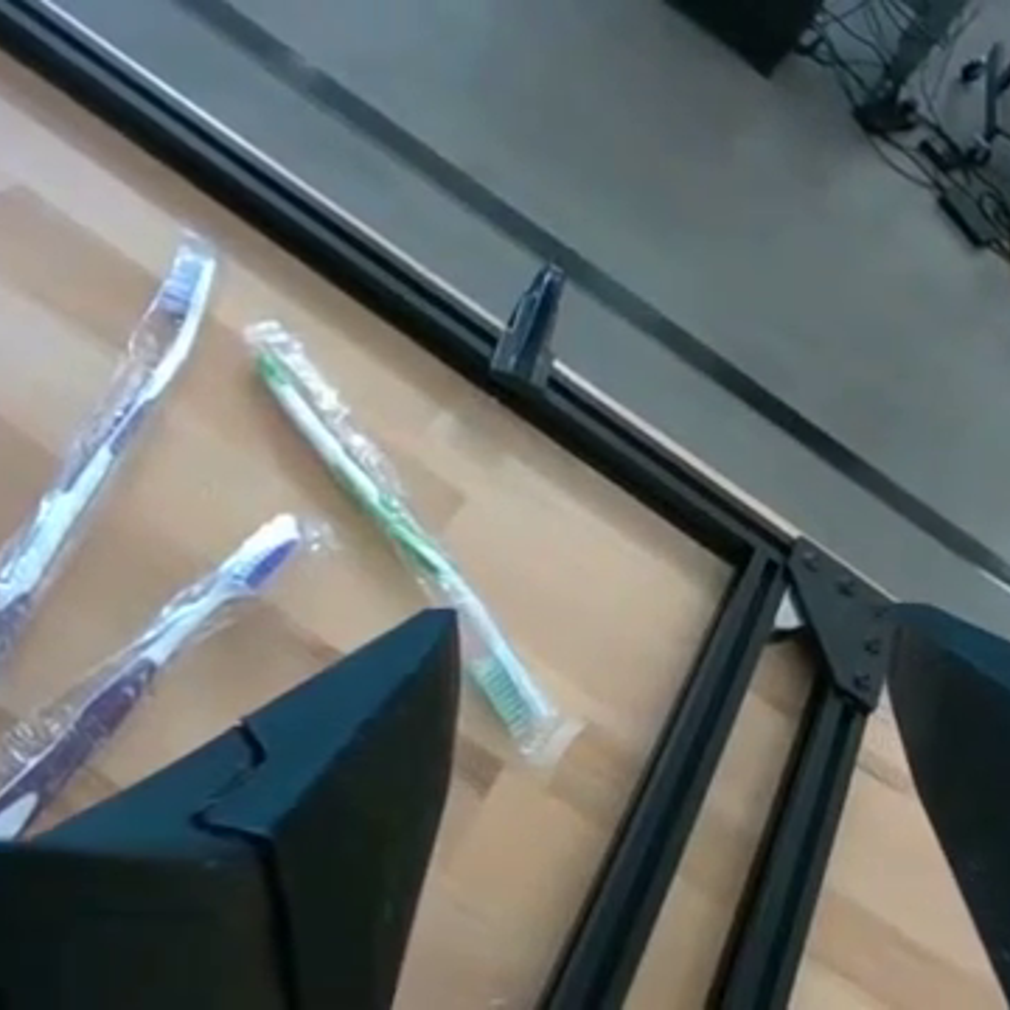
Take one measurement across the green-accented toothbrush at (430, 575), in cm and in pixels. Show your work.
Real size ≈ 21.2 cm
Edges: (249, 327), (561, 753)
Apparent size = sqrt((561 - 249)^2 + (753 - 327)^2) = 528 px
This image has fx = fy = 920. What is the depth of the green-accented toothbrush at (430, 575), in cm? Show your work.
Distance = focal length * real size / apparent size = 920 * 21.2 / 528 = 36.9 cm
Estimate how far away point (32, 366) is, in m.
0.332
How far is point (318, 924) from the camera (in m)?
0.067
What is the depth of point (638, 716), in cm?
36.2
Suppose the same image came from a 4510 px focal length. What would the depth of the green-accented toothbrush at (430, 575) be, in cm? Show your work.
Distance = focal length * real size / apparent size = 4510 * 21.2 / 528 = 181.1 cm
